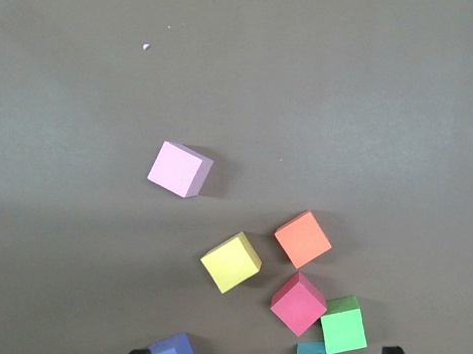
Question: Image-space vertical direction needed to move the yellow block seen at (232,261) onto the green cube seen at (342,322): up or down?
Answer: down

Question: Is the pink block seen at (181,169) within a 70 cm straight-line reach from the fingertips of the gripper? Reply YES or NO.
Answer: YES

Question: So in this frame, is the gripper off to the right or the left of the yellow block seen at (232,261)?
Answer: right

